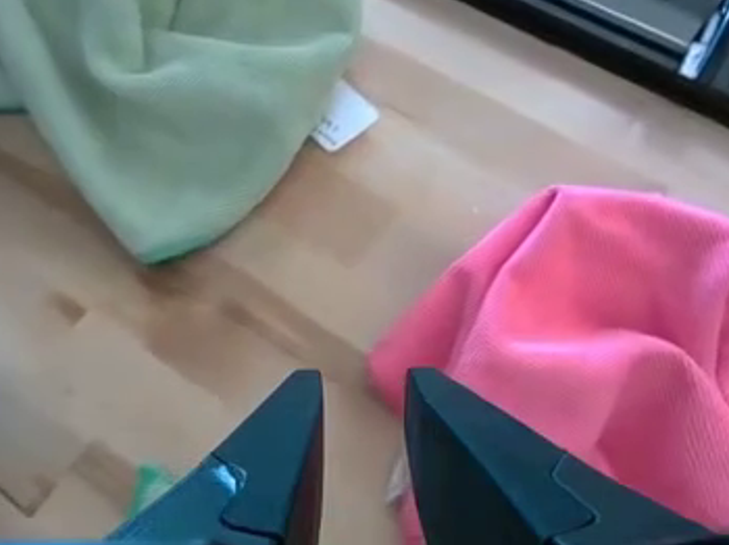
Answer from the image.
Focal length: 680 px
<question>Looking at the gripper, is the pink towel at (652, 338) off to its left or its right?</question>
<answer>Right.</answer>
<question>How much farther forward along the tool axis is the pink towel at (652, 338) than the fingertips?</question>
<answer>About 0.155 meters.</answer>
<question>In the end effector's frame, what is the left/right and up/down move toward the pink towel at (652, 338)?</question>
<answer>Right: 0.128 meters; down: 0.059 meters.</answer>
